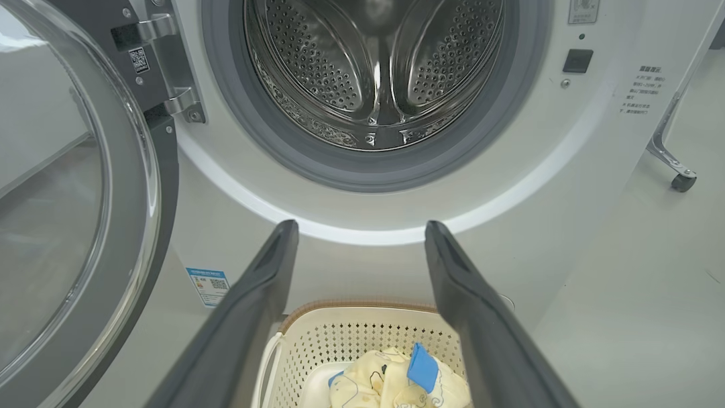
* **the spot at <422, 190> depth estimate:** 0.417 meters.
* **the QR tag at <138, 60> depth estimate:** 0.273 meters.
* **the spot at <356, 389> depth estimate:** 0.443 meters.
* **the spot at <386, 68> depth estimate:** 0.644 meters.
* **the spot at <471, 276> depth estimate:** 0.082 meters.
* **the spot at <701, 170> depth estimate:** 1.015 meters.
